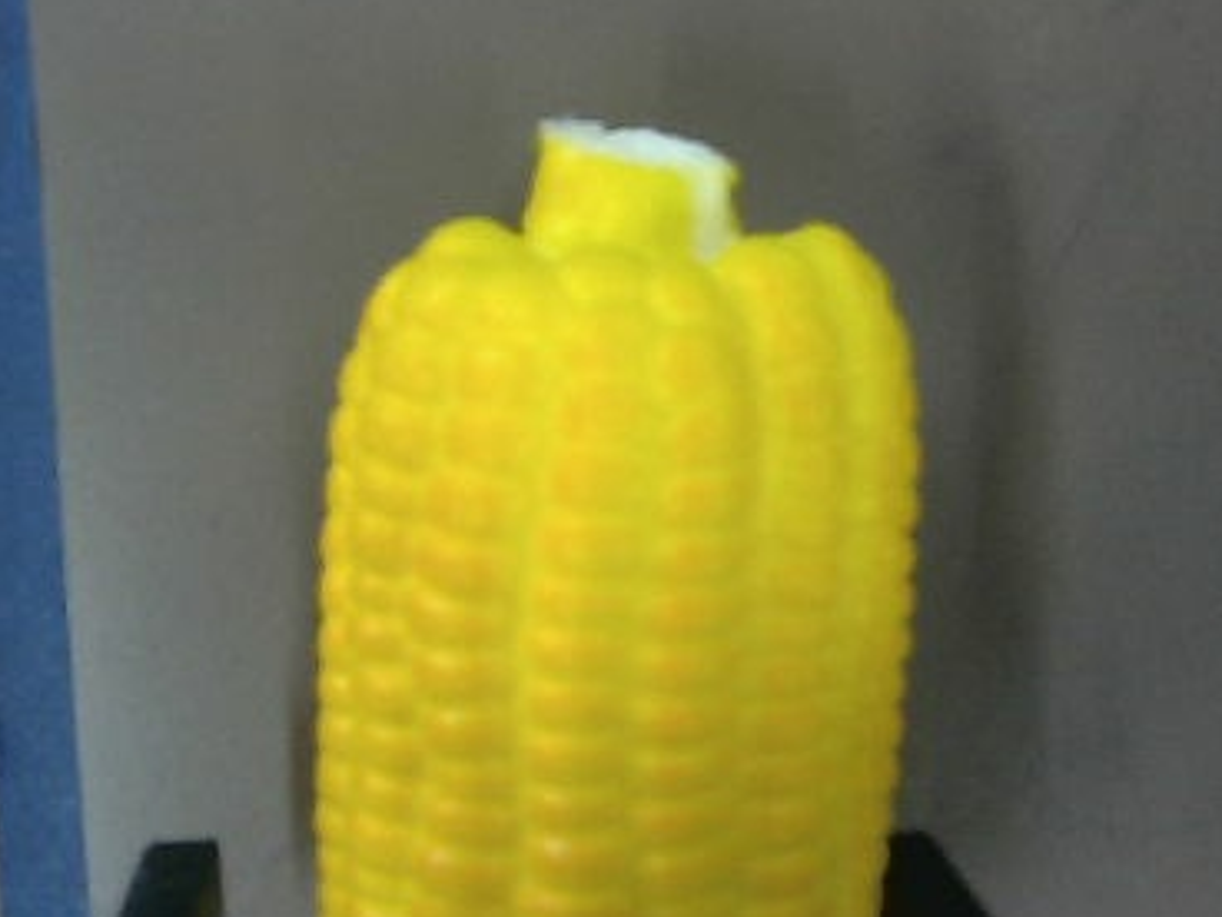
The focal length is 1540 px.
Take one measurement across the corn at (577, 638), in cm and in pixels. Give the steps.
Actual span ≈ 4.8 cm
Edges: (321, 632), (912, 648)
Span in the image = √((912 − 321)² + (648 − 632)²) = 591 px
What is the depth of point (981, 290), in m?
0.155
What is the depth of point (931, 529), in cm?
15.8
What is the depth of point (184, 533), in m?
0.163
